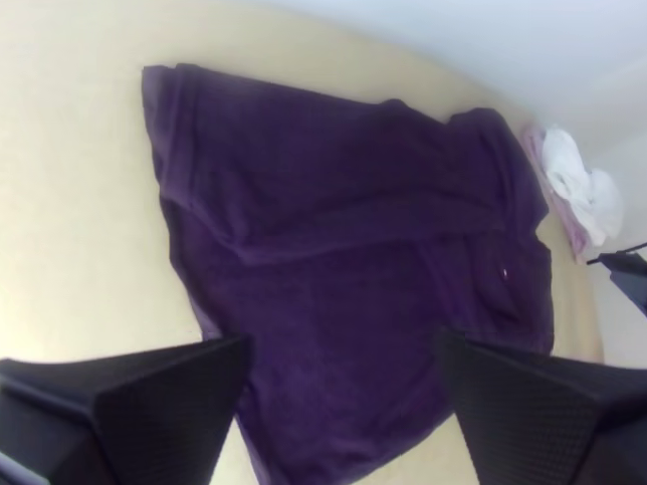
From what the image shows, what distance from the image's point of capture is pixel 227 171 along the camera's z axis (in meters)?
0.238

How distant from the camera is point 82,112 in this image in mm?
196

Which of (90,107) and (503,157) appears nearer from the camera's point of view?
(90,107)

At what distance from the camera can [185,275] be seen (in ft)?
0.675

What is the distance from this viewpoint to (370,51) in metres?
0.405

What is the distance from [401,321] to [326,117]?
7.64 inches

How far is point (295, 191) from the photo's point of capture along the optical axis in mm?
263

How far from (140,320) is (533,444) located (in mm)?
204

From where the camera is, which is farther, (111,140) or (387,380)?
(387,380)

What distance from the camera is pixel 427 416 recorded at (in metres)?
0.264

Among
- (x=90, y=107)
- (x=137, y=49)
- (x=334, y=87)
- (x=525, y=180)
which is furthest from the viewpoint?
(x=525, y=180)

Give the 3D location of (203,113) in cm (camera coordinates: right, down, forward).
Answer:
(-9.3, -9.9, 24.3)

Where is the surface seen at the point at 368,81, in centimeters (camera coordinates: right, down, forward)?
(5.1, -19.1, 37.8)

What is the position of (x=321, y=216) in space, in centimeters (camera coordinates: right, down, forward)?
(-0.1, -2.0, 26.7)

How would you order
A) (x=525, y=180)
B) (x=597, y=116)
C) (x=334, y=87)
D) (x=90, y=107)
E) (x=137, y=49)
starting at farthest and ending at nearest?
(x=597, y=116)
(x=525, y=180)
(x=334, y=87)
(x=137, y=49)
(x=90, y=107)

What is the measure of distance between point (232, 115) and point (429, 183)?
8.03 inches

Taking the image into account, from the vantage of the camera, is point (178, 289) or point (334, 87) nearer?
point (178, 289)

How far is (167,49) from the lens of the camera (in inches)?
9.75

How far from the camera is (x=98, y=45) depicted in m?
0.213

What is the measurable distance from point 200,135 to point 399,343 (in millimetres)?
229

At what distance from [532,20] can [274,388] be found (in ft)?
2.611

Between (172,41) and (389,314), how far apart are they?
12.19 inches

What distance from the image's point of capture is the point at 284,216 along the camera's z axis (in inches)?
9.90
